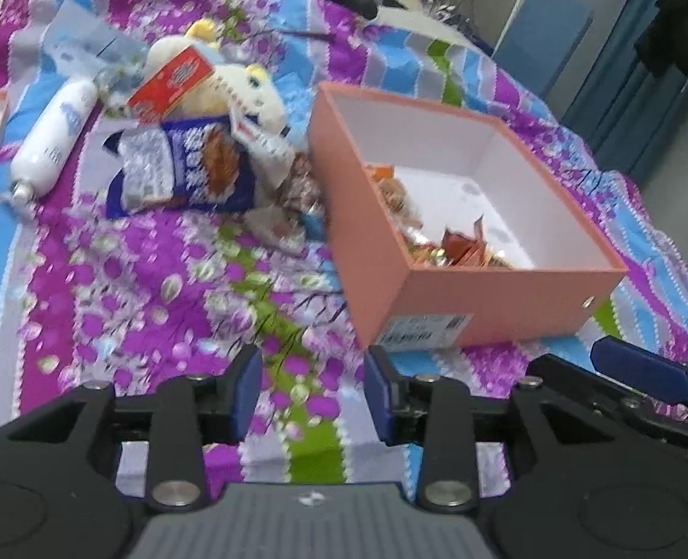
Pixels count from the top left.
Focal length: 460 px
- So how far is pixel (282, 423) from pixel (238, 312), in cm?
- About 10.4 centimeters apart.
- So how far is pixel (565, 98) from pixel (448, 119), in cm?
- About 211.0 centimeters apart.
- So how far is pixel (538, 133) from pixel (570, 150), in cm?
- About 8.8 centimeters apart.
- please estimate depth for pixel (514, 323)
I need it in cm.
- The camera is 46.9 centimeters from pixel (514, 323).
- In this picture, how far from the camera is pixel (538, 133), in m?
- That's 0.952 meters.
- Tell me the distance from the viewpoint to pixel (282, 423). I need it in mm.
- Pixel (282, 423) sits about 353 millimeters away.
